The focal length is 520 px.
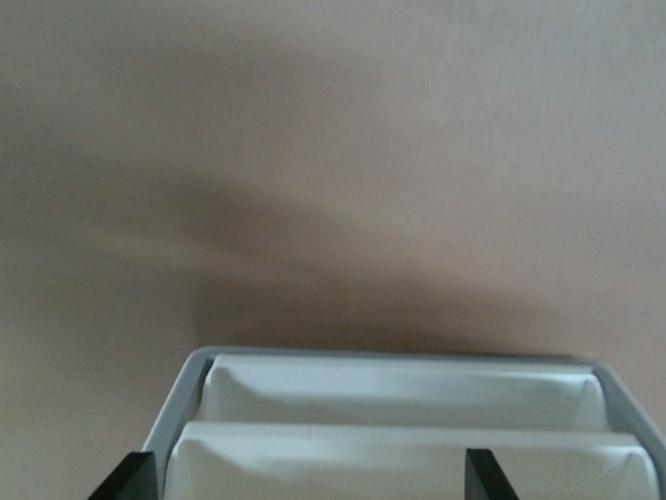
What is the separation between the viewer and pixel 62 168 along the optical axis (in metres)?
0.31

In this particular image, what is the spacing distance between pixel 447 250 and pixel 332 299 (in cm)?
8.0

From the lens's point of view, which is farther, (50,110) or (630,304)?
(630,304)

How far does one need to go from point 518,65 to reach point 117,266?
266 mm

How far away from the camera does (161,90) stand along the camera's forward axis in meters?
0.29

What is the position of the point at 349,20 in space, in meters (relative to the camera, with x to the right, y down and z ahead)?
(0.009, -0.118, 0.271)

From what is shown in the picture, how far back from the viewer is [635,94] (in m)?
0.28

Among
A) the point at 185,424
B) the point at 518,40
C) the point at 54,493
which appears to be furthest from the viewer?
the point at 54,493

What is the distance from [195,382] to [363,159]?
0.558 ft

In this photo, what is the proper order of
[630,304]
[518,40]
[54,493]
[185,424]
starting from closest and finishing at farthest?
[518,40] → [185,424] → [630,304] → [54,493]

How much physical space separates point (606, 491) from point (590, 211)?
15.9 cm

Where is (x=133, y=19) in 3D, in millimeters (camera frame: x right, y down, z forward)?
(-103, -119, 273)

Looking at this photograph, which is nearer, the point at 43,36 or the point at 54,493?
the point at 43,36

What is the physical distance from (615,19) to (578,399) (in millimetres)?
227

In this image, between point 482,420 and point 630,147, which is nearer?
point 630,147

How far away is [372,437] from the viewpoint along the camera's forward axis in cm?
27.5

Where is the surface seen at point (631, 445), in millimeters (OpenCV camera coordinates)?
(159, 104, 268)

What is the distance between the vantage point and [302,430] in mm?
279

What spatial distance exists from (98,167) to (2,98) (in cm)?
6.0

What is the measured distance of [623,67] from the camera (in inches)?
10.92

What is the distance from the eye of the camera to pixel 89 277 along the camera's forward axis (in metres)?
0.34

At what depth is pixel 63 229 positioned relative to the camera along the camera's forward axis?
1.057ft

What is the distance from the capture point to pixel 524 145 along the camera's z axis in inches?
11.65
